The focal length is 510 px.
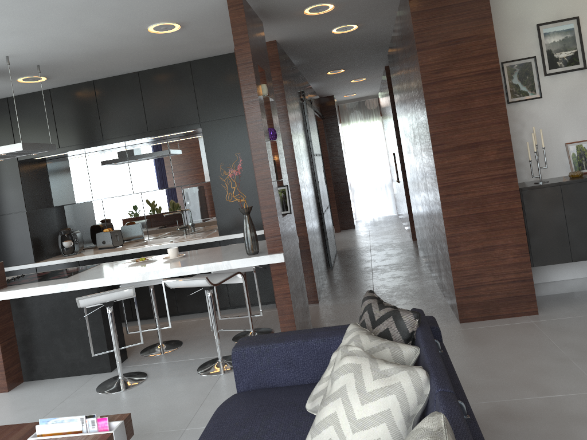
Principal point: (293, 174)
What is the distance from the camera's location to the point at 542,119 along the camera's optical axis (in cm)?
399

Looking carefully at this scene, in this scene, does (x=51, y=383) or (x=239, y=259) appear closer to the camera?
(x=239, y=259)

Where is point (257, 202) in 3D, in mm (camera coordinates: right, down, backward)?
(-363, 276, -5045)

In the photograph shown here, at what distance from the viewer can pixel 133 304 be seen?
527cm

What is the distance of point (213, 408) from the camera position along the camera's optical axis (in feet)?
9.76

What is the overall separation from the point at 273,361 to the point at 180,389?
1212mm

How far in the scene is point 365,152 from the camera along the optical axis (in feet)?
35.2

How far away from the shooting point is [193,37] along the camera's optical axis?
14.1ft

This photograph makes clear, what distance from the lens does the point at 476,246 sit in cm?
368

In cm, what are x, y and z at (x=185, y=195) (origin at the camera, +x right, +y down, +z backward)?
(-125, 23, -585)

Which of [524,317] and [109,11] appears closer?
[109,11]

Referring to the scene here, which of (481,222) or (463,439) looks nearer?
(463,439)

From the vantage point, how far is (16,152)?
411 centimetres

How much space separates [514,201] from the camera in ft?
11.9

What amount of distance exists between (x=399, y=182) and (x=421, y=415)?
6.63 metres

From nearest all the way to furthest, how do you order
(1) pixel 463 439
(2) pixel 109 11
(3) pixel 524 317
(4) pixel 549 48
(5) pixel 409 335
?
(1) pixel 463 439, (5) pixel 409 335, (2) pixel 109 11, (3) pixel 524 317, (4) pixel 549 48

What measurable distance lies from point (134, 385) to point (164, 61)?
2.95m

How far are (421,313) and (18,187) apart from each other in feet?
15.6

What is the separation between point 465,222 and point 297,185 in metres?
1.70

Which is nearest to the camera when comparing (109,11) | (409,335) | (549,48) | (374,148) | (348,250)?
(409,335)

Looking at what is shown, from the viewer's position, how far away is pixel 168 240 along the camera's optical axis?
575 centimetres

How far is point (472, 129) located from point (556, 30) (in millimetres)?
1153

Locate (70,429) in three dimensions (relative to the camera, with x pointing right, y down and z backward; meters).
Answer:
(-0.97, 1.11, -2.20)
